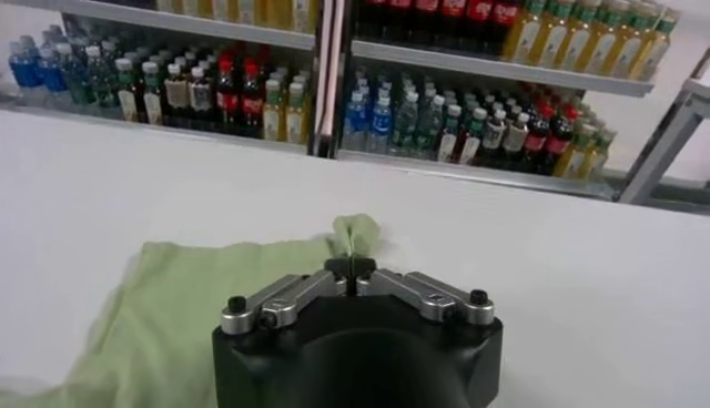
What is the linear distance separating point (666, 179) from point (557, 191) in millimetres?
1227

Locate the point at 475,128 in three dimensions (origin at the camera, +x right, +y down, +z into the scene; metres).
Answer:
(0.352, -0.244, 1.113)

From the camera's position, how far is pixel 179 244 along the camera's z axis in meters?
0.214

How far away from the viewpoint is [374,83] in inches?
48.50

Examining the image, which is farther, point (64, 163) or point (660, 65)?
point (660, 65)

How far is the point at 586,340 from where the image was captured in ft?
0.658

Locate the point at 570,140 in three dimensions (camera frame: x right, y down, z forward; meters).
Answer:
(0.658, -0.212, 1.137)

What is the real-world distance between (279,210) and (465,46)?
0.958m

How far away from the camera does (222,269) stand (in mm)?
210

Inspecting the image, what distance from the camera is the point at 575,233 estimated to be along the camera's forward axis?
0.922 ft

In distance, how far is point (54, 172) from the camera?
0.249 m

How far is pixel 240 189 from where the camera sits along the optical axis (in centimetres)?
26.5

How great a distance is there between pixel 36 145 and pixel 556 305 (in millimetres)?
376

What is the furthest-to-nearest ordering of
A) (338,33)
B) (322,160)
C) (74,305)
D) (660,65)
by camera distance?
(660,65) → (338,33) → (322,160) → (74,305)

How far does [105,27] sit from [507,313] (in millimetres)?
1500

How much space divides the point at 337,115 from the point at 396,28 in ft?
0.938

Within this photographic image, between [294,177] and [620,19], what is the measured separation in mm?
1113

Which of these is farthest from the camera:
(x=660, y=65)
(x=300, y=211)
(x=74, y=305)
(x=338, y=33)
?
(x=660, y=65)

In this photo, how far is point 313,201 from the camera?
0.266 meters

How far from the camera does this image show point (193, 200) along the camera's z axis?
24.8cm

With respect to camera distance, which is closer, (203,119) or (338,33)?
(338,33)

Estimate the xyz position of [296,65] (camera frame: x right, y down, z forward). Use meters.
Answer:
(-0.207, -0.472, 1.216)

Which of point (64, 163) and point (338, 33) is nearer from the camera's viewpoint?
point (64, 163)
